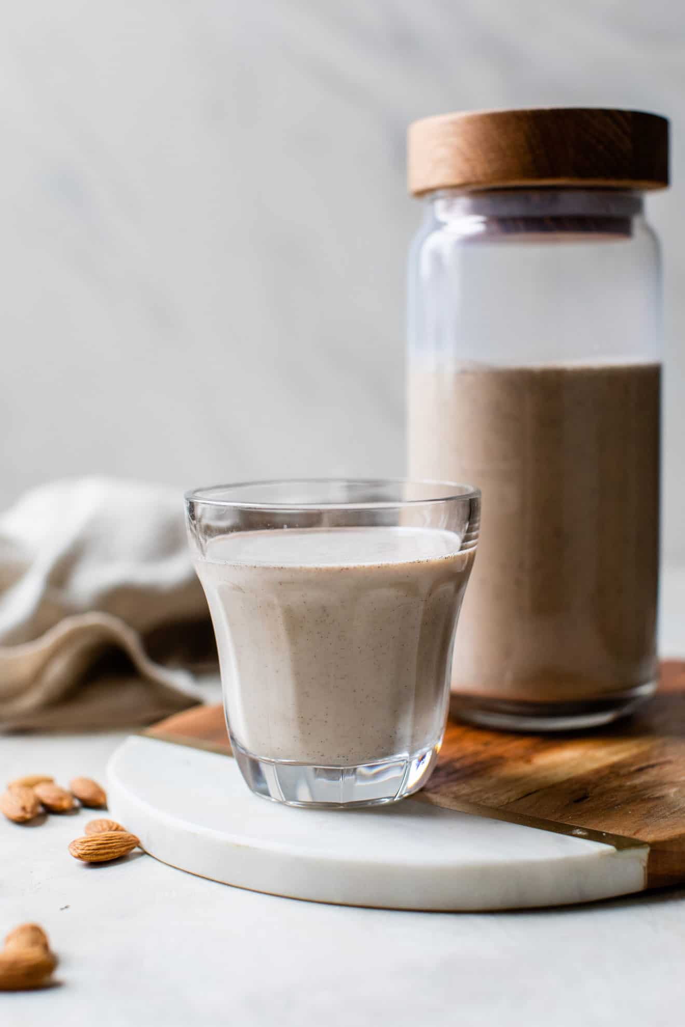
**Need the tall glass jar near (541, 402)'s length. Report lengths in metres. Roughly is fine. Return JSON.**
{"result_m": 0.22}

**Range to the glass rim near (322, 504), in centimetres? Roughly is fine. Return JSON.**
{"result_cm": 54}

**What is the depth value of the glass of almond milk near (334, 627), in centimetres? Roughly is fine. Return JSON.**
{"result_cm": 55}

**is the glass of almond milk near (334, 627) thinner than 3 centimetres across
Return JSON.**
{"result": false}

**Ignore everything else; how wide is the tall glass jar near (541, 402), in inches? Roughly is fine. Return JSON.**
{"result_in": 3}

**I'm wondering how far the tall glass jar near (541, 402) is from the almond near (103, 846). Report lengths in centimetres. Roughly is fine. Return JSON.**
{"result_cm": 21}

